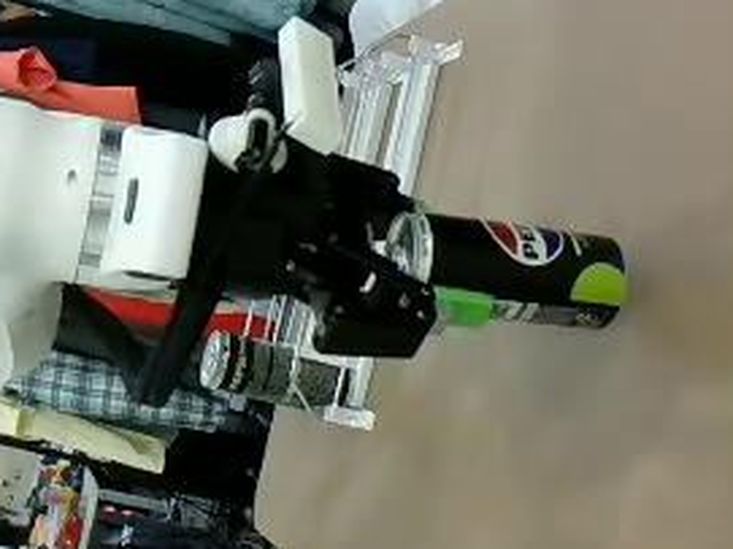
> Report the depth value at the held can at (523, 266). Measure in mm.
554 millimetres
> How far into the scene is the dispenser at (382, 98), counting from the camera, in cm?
105.3 centimetres
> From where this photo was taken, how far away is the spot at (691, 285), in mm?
542 millimetres
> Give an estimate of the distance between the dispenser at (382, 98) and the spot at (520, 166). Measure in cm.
33.3 centimetres
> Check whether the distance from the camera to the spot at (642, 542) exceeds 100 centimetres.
no
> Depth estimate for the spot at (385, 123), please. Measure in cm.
102.4 centimetres
